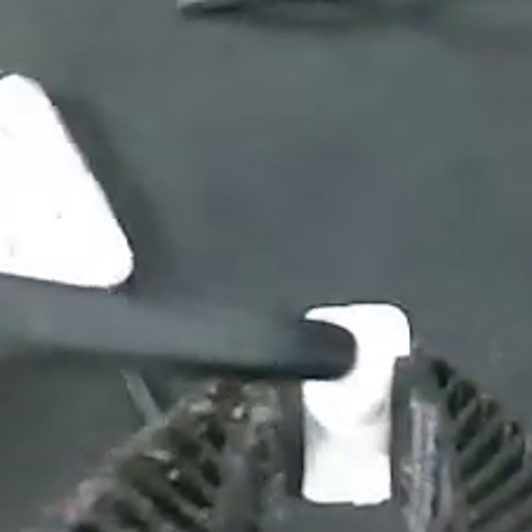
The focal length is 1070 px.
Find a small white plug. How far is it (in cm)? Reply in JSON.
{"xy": [351, 441], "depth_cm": 13.3}
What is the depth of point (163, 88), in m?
0.26
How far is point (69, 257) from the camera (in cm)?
23.4
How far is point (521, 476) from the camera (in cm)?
10.8
